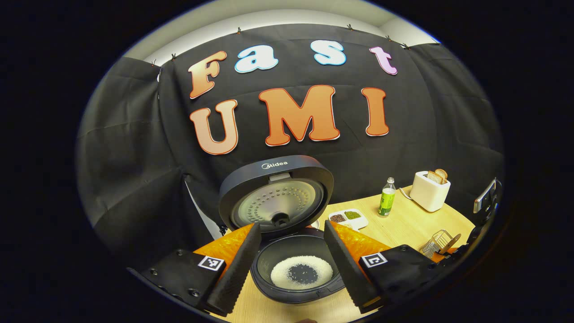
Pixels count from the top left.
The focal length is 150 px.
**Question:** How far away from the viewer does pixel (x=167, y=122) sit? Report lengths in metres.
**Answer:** Around 0.670 m

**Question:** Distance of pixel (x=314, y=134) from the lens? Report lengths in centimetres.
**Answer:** Around 64.7 cm

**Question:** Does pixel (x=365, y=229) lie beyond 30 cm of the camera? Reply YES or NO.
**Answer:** YES

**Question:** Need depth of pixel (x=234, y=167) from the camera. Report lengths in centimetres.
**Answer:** Around 74.8 cm

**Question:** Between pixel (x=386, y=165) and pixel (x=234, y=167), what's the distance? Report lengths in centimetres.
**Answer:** Around 83.8 cm

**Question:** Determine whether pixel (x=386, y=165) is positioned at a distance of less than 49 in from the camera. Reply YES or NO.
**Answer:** YES

